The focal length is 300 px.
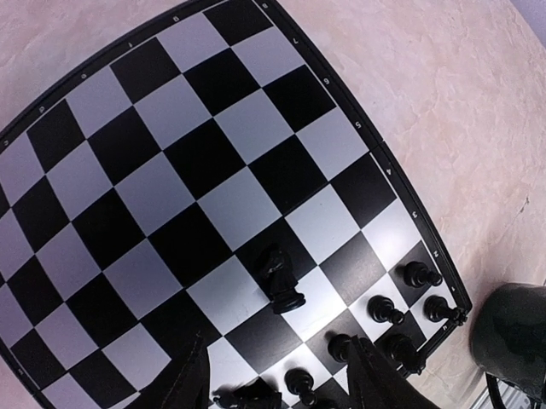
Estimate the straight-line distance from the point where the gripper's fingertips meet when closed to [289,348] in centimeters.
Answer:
6.6

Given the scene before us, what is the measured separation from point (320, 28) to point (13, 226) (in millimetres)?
233

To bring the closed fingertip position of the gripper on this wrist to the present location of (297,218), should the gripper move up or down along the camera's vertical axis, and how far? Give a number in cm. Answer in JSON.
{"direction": "up", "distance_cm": 4.4}

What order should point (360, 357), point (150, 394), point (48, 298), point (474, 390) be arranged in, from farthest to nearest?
point (474, 390), point (48, 298), point (360, 357), point (150, 394)

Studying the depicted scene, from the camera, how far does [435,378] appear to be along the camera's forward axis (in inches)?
7.54

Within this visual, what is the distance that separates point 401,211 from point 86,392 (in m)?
0.219

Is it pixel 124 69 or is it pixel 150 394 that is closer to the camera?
pixel 150 394

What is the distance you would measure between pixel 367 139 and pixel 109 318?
0.176 m

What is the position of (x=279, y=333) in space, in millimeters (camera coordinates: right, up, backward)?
(3, -69, -153)

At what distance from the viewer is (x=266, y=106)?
0.157 m

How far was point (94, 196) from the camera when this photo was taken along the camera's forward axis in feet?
0.452

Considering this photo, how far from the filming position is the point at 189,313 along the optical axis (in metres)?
0.144

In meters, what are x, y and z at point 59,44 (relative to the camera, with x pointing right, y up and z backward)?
(-0.147, 0.110, -0.149)

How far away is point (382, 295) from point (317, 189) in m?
0.074

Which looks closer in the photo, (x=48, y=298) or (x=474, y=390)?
(x=48, y=298)

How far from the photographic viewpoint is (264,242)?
0.153m

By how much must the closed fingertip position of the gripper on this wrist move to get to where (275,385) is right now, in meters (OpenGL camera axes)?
(0.000, -0.052, -0.057)

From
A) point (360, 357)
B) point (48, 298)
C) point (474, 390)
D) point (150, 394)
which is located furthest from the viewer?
point (474, 390)

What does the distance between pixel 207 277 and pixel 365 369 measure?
9.4 cm

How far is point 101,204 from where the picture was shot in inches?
5.45

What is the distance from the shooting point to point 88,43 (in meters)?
0.153

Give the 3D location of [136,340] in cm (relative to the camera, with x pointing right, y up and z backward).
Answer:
(-7.4, -7.2, -13.8)

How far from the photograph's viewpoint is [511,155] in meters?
0.217

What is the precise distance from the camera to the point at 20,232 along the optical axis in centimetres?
12.8

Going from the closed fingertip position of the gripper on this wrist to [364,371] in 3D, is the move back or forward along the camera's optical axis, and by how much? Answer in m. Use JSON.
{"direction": "back", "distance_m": 0.018}

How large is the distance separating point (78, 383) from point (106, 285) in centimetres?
7.0
